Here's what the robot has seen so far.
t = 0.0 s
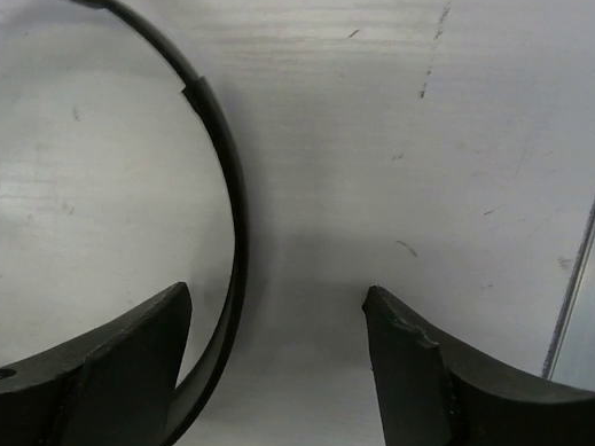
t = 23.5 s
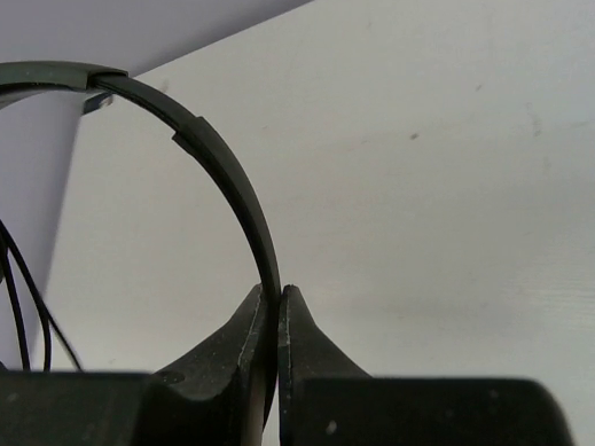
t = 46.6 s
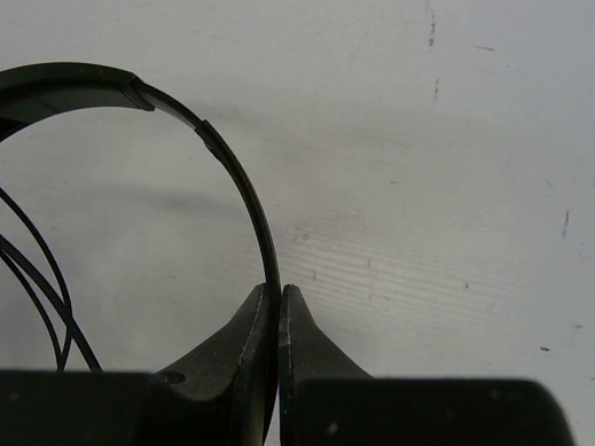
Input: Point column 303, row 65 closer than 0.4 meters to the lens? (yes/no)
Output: Yes
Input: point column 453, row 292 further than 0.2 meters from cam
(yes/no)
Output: Yes
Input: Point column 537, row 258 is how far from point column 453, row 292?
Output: 0.050 meters
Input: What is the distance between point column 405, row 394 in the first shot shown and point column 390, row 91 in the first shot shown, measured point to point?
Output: 0.083 meters
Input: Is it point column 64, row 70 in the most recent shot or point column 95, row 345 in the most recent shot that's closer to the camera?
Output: Point column 64, row 70 in the most recent shot
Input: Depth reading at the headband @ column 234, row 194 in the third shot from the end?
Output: 0.141 meters
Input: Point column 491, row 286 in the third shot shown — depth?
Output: 0.240 meters
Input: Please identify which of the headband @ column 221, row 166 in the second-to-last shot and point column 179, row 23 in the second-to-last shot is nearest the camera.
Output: The headband @ column 221, row 166 in the second-to-last shot
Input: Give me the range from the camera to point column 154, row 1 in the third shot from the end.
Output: 0.131 meters
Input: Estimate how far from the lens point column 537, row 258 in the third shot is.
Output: 0.242 meters
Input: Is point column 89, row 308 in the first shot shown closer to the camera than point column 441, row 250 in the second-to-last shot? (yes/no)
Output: Yes
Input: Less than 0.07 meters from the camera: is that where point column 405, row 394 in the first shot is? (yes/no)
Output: No
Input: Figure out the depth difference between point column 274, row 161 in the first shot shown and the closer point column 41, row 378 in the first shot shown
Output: 0.072 meters
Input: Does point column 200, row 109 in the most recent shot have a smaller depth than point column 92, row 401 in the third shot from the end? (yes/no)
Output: No
